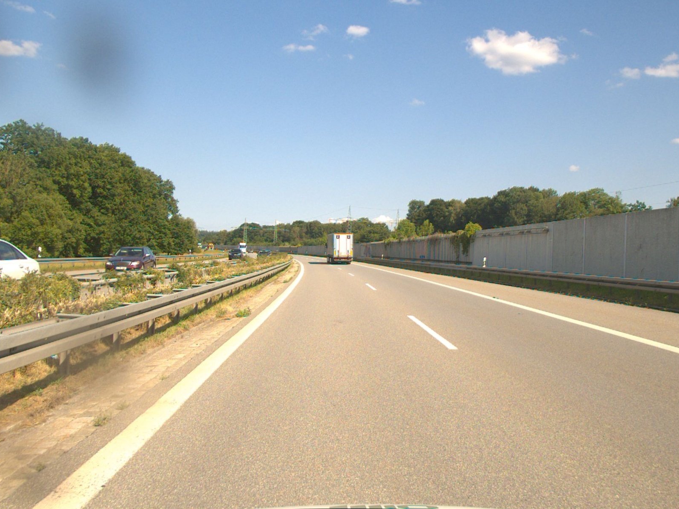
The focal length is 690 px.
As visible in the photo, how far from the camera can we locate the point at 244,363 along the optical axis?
952 cm

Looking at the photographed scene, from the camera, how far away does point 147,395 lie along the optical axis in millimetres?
7344

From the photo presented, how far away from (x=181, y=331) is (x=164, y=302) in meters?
2.19

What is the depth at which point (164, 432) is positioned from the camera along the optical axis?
5871 mm

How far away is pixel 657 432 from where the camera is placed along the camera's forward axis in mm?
5847

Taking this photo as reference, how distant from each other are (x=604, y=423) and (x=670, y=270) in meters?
19.3

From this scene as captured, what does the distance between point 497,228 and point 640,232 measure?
19044 millimetres

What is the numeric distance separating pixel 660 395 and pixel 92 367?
21.6ft

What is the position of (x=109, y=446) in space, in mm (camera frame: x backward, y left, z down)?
(-5436, 1811, 1442)

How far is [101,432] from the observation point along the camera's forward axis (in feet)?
19.3

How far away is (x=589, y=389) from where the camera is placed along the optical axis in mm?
7765

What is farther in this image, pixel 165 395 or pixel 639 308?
pixel 639 308

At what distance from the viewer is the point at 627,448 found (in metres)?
5.38

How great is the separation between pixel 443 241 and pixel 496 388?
53.2 m

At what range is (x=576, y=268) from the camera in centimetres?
3154

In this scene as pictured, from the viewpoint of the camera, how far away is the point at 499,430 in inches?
232

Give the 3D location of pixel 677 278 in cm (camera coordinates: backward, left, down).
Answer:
(-2290, -1134, 77)

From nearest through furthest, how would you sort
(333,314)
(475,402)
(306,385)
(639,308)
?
(475,402)
(306,385)
(333,314)
(639,308)

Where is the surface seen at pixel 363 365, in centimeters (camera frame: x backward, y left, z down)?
(-937, -33, 145)

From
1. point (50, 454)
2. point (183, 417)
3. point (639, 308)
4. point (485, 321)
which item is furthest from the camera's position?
point (639, 308)

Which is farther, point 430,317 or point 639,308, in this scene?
point 639,308

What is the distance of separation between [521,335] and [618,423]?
666cm

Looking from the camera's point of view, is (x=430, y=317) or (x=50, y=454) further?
(x=430, y=317)
